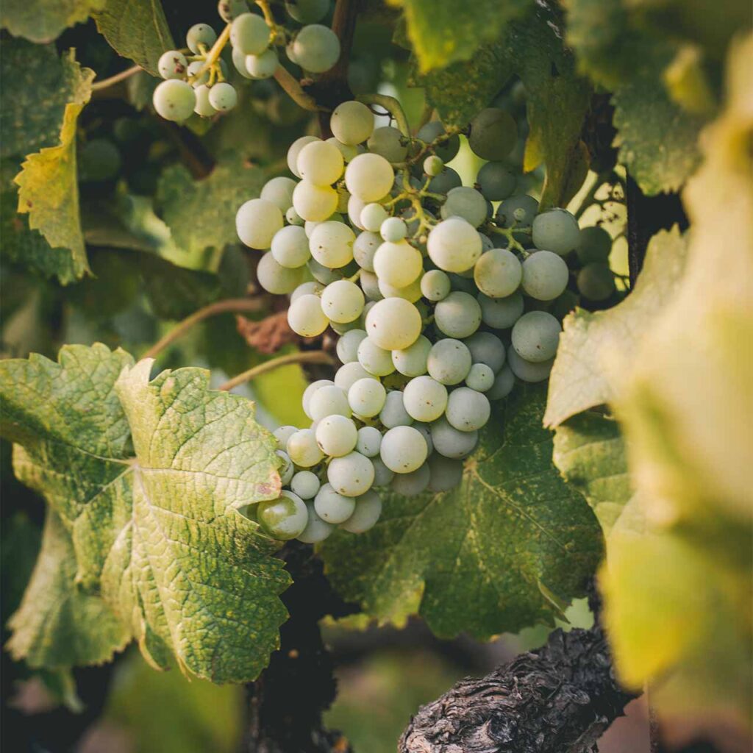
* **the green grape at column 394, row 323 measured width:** 0.015 m
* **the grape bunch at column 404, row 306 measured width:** 0.110 m
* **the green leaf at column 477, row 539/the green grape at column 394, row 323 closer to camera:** The green grape
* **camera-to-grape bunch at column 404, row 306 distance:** 0.314 m
